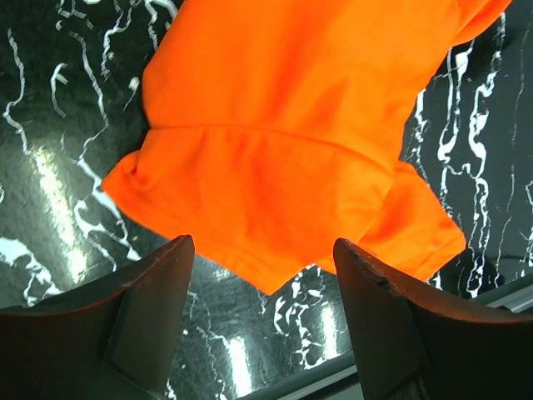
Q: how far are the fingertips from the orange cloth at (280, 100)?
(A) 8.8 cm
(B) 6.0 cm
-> (A) 8.8 cm
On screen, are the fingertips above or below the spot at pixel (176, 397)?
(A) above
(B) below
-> (A) above
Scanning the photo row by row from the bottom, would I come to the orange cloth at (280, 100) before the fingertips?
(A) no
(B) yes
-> (A) no
